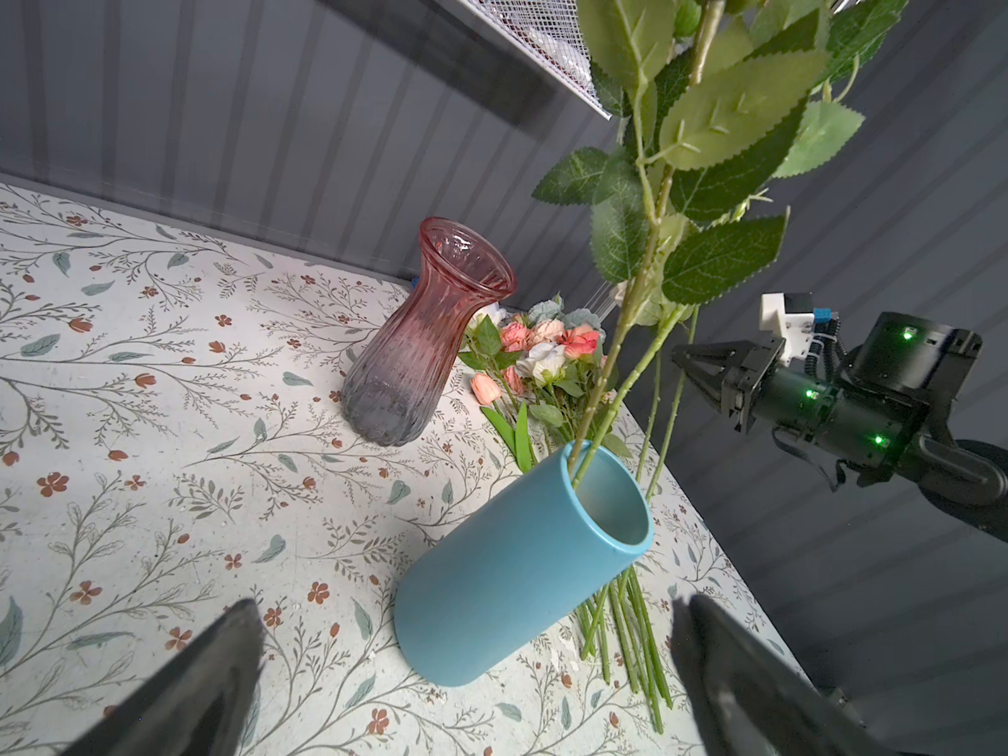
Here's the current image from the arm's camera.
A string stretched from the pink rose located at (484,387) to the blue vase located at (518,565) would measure 35.3 centimetres.
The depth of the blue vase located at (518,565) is 25.7 centimetres.
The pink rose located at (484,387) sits 59.7 centimetres from the camera.
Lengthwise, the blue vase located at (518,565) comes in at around 21.8 centimetres.
